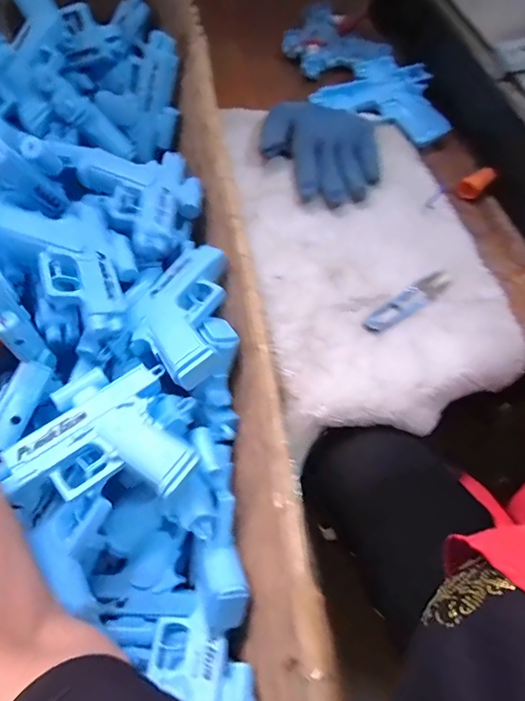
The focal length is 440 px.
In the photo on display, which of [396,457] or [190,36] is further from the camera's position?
[190,36]

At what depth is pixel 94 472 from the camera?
35.2cm

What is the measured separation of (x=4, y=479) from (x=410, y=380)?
13.27 inches

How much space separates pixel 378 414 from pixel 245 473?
13.6 centimetres

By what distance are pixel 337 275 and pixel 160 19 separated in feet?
1.372

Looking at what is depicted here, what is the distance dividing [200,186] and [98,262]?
15.5 centimetres

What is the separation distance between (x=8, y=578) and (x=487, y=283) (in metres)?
0.447

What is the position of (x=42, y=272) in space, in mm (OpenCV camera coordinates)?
(-192, -69, 386)

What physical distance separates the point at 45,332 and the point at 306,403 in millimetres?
257

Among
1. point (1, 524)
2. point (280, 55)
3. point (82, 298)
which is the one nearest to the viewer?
point (1, 524)

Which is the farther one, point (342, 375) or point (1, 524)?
point (342, 375)

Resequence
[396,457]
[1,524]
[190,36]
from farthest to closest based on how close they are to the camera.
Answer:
[190,36] > [396,457] > [1,524]

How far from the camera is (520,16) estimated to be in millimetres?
480

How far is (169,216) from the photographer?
0.457m

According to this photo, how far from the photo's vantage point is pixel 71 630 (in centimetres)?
25.1

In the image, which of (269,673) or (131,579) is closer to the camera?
(269,673)

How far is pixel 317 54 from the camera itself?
0.541 metres

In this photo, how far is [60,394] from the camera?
1.223 ft

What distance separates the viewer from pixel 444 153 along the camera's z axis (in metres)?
0.506

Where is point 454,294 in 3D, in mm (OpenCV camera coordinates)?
(185, -54, 426)

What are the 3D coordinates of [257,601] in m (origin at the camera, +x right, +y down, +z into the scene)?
(-0.005, 0.212, 0.373)

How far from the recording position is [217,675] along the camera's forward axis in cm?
36.3

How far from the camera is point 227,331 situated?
42.3 cm
